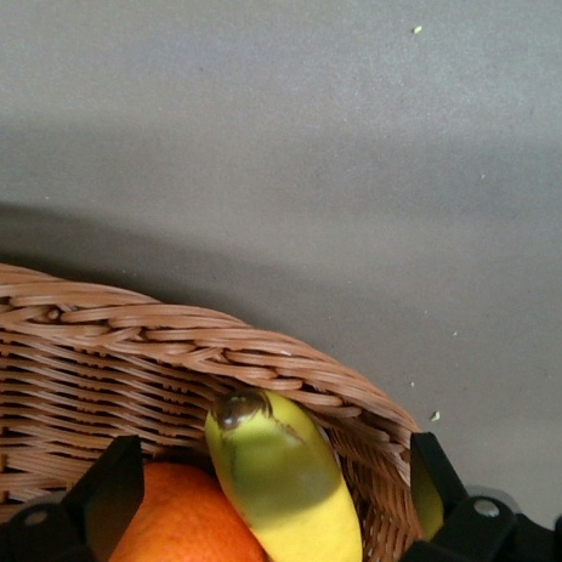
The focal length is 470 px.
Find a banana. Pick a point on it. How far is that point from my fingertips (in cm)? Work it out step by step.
Where the fingertips would meet: pixel (276, 443), depth ≈ 16.4 cm
Banana: pixel (279, 477), depth ≈ 14.8 cm
Ahead = object depth − fingertip depth = 14.8 − 16.4 = -1.6 cm
Right of the fingertips ≈ 0.2 cm
Down from the fingertips ≈ 0.5 cm
Straight-line distance = √(ahead² + right² + down²) = √((-1.6)² + 0.2² + 0.5²) = 1.7 cm
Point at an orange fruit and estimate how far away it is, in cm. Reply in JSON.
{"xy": [177, 531], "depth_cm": 15.3}
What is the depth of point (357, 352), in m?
0.215
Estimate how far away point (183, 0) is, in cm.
16.0
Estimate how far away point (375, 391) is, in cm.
14.8
